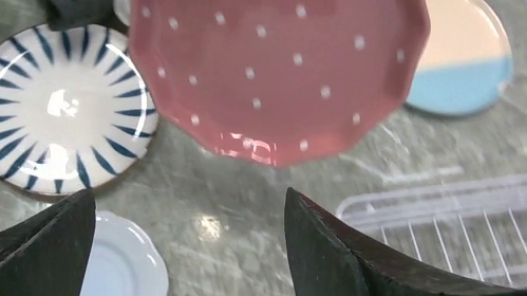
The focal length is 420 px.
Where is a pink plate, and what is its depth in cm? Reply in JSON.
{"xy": [277, 61], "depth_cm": 30.3}
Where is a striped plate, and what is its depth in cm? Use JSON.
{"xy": [61, 116], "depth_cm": 44.1}
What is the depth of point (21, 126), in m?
0.433
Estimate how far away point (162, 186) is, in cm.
43.4
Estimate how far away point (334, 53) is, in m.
0.293
